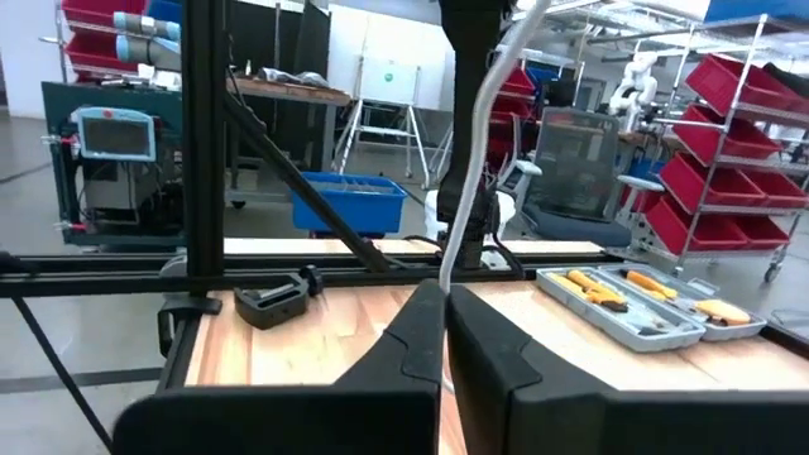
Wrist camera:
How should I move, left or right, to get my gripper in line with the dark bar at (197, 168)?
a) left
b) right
a
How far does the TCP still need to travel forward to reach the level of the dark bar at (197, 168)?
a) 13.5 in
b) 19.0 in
a
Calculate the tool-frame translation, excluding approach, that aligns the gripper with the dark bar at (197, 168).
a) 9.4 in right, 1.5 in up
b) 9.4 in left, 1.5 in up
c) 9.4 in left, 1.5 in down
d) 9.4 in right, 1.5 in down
c
